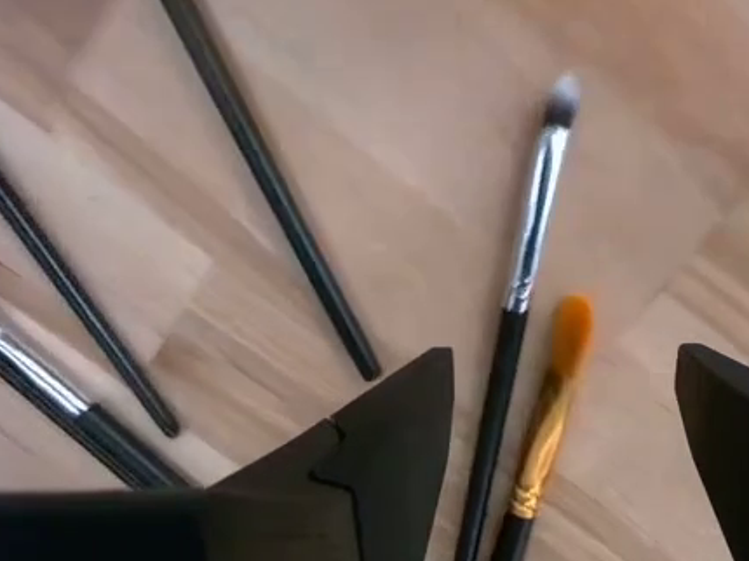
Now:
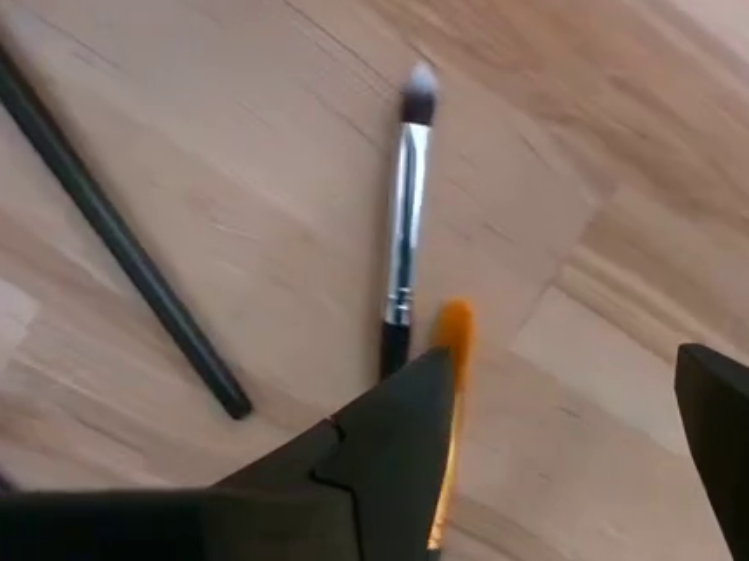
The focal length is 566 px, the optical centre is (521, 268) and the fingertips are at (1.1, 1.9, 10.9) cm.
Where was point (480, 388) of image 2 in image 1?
[591, 378]
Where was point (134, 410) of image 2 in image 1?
[281, 362]
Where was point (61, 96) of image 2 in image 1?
[251, 81]
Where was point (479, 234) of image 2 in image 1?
[604, 235]
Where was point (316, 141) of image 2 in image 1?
[463, 137]
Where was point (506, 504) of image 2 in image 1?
[597, 489]
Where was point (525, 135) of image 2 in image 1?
[656, 148]
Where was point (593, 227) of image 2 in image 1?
[710, 240]
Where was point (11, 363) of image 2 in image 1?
[185, 310]
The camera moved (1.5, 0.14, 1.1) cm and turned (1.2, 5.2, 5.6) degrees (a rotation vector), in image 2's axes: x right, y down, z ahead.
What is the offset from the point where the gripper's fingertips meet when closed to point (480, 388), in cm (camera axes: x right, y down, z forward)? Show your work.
Match in image 1: (591, 378)
Lens distortion: small
Without the rotation = (591, 378) rotated by (-1.2, -5.2, -5.6) degrees = (550, 385)
Disparity in x = 550 − 480 = 70 px
Pixels from centre = 550 − 521 = 29 px
Depth = (focal length × move right − pixels from centre × move ahead) / disparity = (566 × 1.5 − 29 × 1.1) / 70 = (849 − 31.9) / 70 = 817.1 / 70 = 11.7 cm
Right of the camera = (x − centre x) × depth / focal length = (480 − 521) × 11.7 / 566 = -0.8 cm
Down from the camera = (y − centre y) × depth / focal length = (388 − 268) × 11.7 / 566 = 2.5 cm
From the fingertips = (right, down, depth) − fingertips = (-0.8, 2.5, 11.7) − (1.1, 1.9, 10.9) = (-1.9, 0.6, 0.8) cm
Between the fingers? maybe
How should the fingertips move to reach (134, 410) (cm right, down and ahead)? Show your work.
Match in image 1: (281, 362)
Lens distortion: small
Without the rotation = (281, 362) rotated by (-1.2, -5.2, -5.6) degrees = (228, 405)
Disparity in x = 228 − 134 = 94 px
Pixels from centre = 228 − 521 = -293 px
Depth = (focal length × move right − pixels from centre × move ahead) / disparity = (566 × 1.5 − (-293) × 1.1) / 94 = (849 − (-322.3)) / 94 = 1171.3 / 94 = 12.5 cm
Right of the camera = (x − centre x) × depth / focal length = (134 − 521) × 12.5 / 566 = -8.5 cm
Down from the camera = (y − centre y) × depth / focal length = (410 − 268) × 12.5 / 566 = 3.1 cm
From the fingertips = (right, down, depth) − fingertips = (-8.5, 3.1, 12.5) − (1.1, 1.9, 10.9) = (-9.6, 1.2, 1.6) cm
Between the fingers? no
